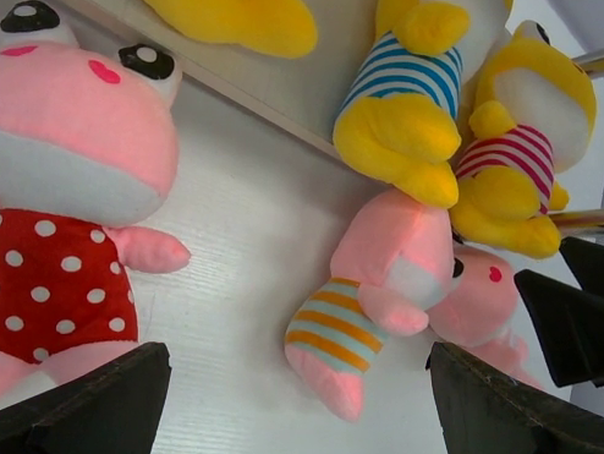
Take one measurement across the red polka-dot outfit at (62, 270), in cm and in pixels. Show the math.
True span ≈ 7.5 cm
Edges: (35, 362), (78, 220)
Span in pixels = sqrt((78 - 35)^2 + (362 - 220)^2) = 148 px
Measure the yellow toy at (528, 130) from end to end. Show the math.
True span ≈ 16.7 cm
Edges: (497, 246), (551, 47)
Span in pixels = sqrt((551 - 497)^2 + (246 - 47)^2) = 206 px
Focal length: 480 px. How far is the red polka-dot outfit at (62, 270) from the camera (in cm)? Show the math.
Distance from the camera = focal length * true span / span in pixels = 480 * 7.5 / 148 = 24.3 cm
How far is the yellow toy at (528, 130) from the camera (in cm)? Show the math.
Distance from the camera = focal length * true span / span in pixels = 480 * 16.7 / 206 = 38.9 cm
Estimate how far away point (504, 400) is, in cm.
9.4
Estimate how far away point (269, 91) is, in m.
0.295
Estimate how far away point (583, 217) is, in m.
0.416
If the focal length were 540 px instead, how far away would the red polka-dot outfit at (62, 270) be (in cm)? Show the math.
Distance from the camera = focal length * true span / span in pixels = 540 * 7.5 / 148 = 27.4 cm
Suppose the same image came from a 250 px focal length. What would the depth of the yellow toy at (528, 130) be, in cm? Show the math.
Distance from the camera = focal length * true span / span in pixels = 250 * 16.7 / 206 = 20.3 cm
